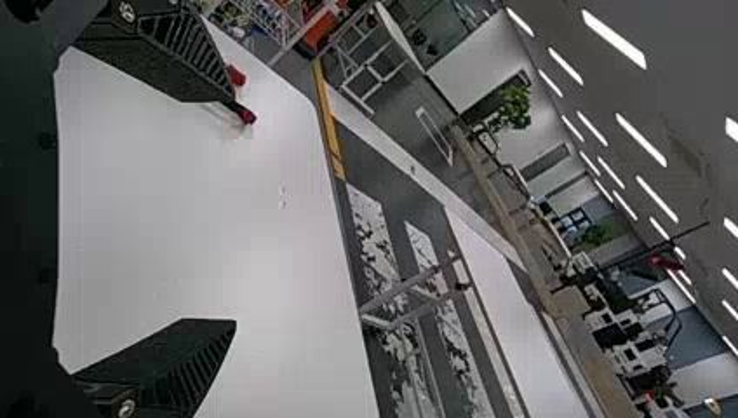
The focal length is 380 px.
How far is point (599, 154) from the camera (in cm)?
769.0
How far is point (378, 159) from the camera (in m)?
3.48
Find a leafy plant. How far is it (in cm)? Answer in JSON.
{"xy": [510, 117], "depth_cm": 762.7}
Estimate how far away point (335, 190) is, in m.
2.49
